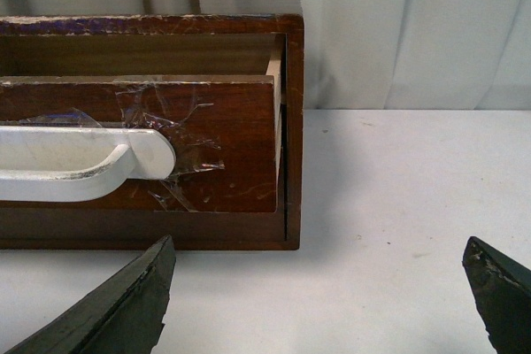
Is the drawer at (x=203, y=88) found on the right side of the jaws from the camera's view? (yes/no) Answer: no
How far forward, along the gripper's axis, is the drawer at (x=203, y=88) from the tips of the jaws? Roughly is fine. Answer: around 0.09 m
